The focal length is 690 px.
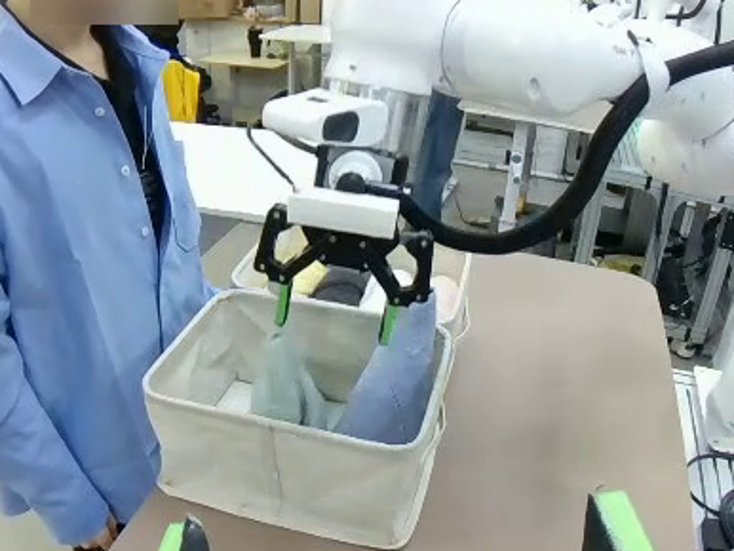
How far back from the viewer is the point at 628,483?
29.72 inches

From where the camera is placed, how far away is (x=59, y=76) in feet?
2.197

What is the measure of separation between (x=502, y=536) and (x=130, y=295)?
515 millimetres

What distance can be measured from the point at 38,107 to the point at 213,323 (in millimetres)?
321

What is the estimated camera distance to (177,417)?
2.081ft

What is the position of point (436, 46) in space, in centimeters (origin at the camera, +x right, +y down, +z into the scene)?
(5.4, -17.6, 51.0)

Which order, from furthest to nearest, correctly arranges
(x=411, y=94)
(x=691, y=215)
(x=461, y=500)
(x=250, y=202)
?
(x=691, y=215) → (x=250, y=202) → (x=461, y=500) → (x=411, y=94)

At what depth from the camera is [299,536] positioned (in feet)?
2.169

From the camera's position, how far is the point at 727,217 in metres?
2.488

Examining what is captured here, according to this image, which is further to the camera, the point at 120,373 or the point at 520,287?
the point at 520,287

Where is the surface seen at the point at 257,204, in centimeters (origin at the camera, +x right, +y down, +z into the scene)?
(-23.1, -15.3, 145.0)

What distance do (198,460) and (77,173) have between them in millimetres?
338

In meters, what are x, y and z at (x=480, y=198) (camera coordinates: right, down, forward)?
(0.677, -0.463, 4.071)

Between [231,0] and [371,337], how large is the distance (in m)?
3.420

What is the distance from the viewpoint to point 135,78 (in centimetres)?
79.6

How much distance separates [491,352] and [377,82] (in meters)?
0.562

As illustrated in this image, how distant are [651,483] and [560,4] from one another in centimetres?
55.7

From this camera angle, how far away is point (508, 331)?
1.034 m

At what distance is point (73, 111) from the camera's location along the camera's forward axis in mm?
693

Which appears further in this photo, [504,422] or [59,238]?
[504,422]

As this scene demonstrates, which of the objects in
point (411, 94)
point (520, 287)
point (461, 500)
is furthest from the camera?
point (520, 287)

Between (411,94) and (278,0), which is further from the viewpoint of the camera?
(278,0)

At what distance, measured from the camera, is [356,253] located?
571 millimetres
